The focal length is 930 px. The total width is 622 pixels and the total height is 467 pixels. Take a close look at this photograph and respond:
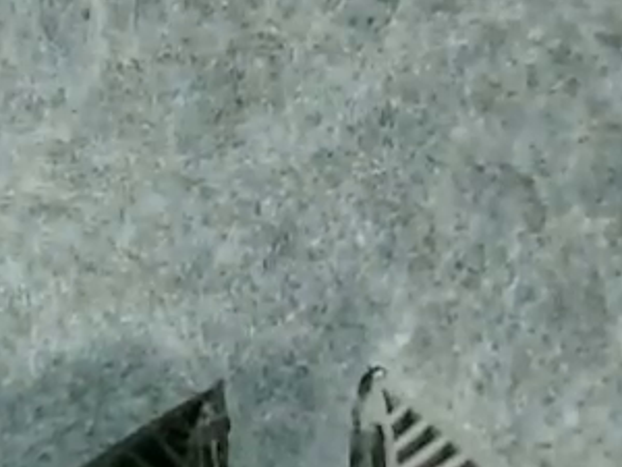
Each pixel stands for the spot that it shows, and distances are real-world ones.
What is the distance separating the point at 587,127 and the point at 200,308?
0.061 m

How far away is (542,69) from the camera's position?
13.0 centimetres

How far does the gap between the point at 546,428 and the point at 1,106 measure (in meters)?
0.094

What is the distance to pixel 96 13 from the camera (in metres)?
0.141

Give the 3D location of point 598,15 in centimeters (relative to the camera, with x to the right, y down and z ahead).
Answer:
(3.8, -2.9, 12.9)

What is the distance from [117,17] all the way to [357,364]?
63 millimetres

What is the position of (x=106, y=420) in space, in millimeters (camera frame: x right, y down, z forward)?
(-31, 29, 142)

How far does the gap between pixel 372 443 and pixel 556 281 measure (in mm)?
37

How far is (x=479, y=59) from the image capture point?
132 mm

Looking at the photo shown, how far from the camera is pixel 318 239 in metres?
0.136

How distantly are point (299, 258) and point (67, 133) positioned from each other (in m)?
0.041

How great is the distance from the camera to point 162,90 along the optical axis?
140mm

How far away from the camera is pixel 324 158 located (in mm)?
136

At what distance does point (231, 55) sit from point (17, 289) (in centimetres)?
4.9

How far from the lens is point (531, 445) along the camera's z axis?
0.131m

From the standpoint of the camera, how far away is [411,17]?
133 mm

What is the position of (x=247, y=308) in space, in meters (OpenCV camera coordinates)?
(-0.009, 0.011, 0.138)

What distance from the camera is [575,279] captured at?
130 millimetres
